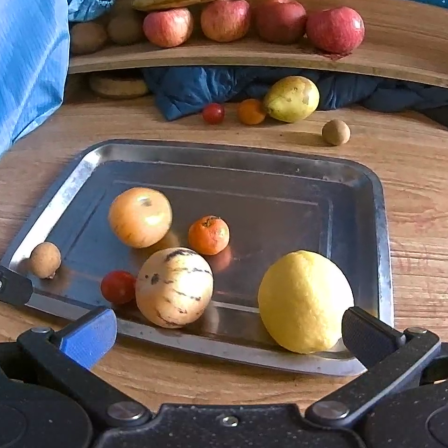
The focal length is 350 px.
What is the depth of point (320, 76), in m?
0.386
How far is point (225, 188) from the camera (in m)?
0.312
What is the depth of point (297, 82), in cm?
34.8
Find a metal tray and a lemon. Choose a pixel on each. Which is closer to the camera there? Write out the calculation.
Metal tray: pixel (280, 204), depth ≈ 29.5 cm
Lemon: pixel (303, 290), depth ≈ 18.1 cm
Depths: 18.1 < 29.5
Closer: lemon
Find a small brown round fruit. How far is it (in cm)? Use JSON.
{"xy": [44, 257], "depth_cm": 24.4}
